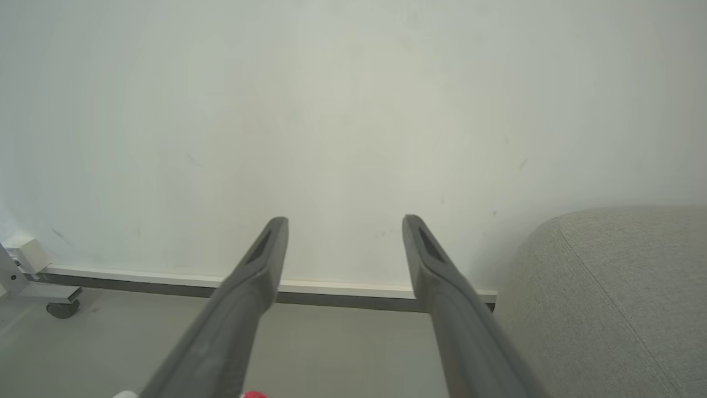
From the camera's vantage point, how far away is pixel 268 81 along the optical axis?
44.6cm

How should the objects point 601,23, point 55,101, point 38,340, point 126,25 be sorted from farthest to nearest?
point 38,340 > point 55,101 > point 126,25 > point 601,23

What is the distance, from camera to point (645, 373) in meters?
0.20

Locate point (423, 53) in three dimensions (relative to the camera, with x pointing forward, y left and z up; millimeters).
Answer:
(396, -98, 203)

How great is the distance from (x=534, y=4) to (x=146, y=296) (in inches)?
38.80

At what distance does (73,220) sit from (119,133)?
0.988 feet

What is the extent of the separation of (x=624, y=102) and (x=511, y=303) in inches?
12.59

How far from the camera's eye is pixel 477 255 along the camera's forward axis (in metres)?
0.54

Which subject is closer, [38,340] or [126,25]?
[126,25]

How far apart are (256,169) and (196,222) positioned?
199mm

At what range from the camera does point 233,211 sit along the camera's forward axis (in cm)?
57.7

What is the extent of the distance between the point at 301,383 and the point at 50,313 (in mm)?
691

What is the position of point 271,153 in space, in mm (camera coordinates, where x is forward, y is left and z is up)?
(504, 142, 80)

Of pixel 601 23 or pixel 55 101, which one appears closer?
pixel 601 23

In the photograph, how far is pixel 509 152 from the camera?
439 mm

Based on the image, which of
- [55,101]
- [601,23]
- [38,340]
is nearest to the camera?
[601,23]

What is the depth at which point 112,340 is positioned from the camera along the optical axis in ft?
2.05

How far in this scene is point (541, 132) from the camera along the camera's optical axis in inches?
16.49

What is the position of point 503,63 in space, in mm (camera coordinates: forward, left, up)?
(386, -205, 185)

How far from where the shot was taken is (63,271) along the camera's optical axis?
28.56 inches

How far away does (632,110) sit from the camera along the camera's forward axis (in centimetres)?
38.4

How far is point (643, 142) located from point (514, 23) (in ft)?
0.86
